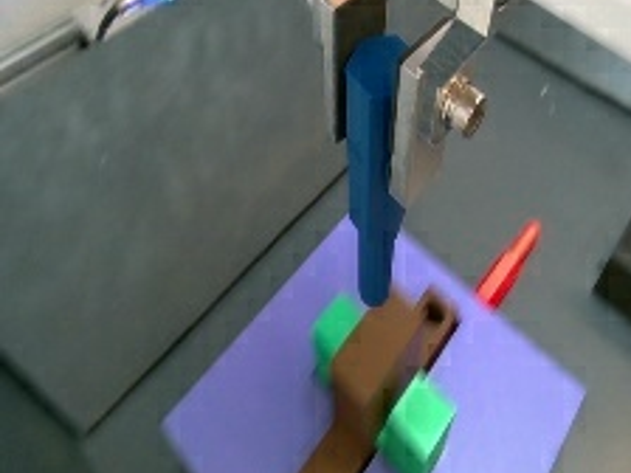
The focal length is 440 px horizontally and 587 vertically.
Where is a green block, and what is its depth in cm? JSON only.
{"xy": [415, 434], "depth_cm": 27.0}
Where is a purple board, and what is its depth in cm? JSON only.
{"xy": [243, 432], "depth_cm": 32.7}
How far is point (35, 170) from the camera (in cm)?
36.1
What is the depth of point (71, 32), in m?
0.703
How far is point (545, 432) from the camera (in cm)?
32.2
